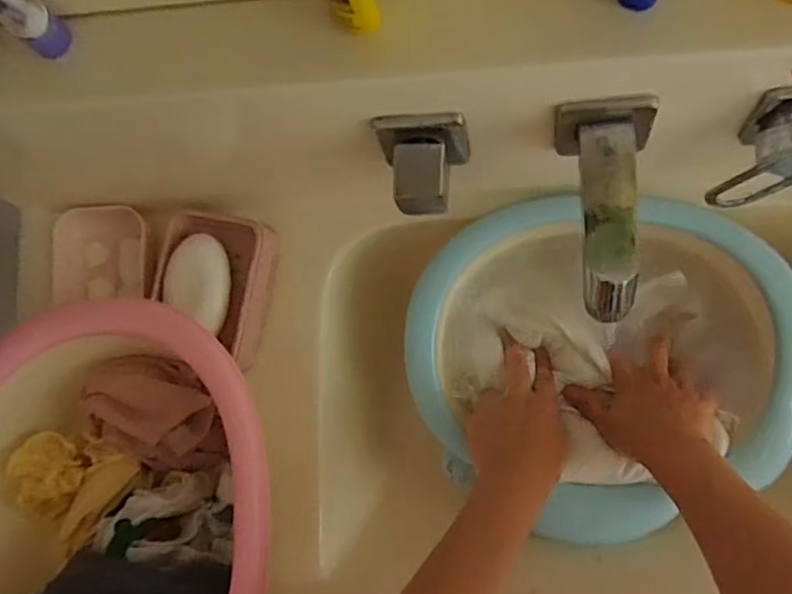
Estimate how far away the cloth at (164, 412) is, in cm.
49.1
